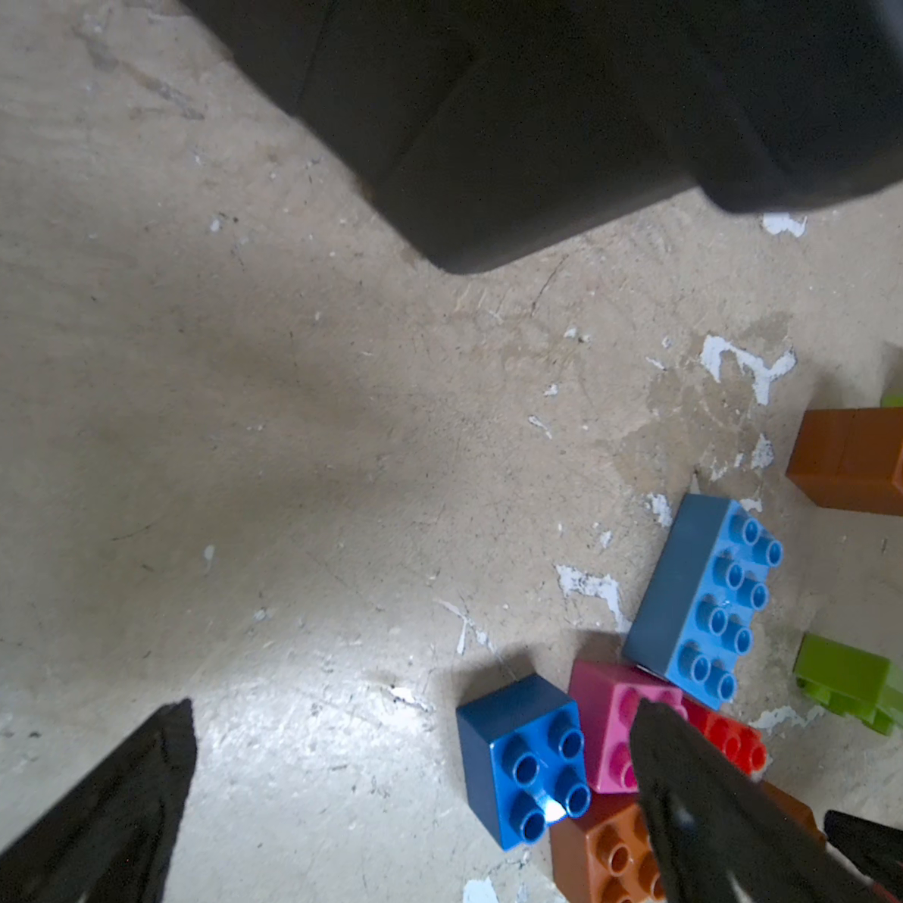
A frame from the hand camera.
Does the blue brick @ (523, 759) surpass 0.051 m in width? No.
